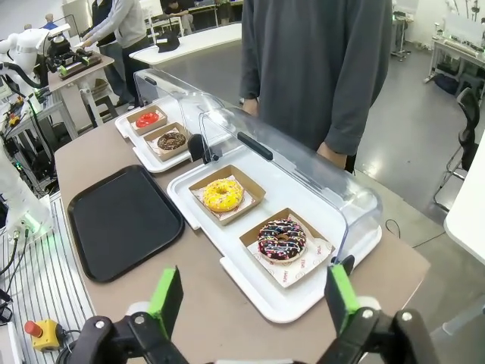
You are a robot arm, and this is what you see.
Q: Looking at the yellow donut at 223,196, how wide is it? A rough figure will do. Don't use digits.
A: Ten centimetres
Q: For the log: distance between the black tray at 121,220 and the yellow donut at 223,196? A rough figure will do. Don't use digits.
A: Twenty-seven centimetres
